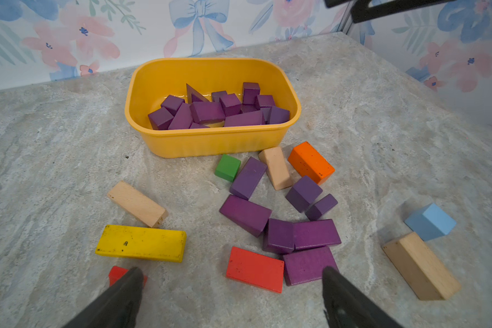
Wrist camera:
Operator: Which lateral direction should the end effector move to get clear of the orange block seen at (x=310, y=163)? Format: JSON
Robot: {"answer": "left"}
Operator: Would a person carrying the blue cube seen at (x=430, y=222) over to the tan bar seen at (x=276, y=167) have to move it toward the right or the left side of the photo? Format: JSON
Robot: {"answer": "left"}
Operator: Should the tan block seen at (x=420, y=266) go left or right, in this view, to end up in line with the gripper? Format: JSON
Robot: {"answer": "left"}
Operator: which direction does the yellow bar seen at (x=141, y=243) need to be dragged to reach the tan bar seen at (x=276, y=167), right or left? Format: JSON
Robot: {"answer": "right"}
Operator: Relative to the photo, should the orange block seen at (x=310, y=163) be pushed down or up so it arrives at the yellow bar seen at (x=141, y=243)? Format: JSON
Robot: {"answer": "down"}
Operator: Which direction, right or left, gets the tan block seen at (x=420, y=266) over to the flat red block seen at (x=254, y=269)? Format: JSON
Robot: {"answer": "left"}
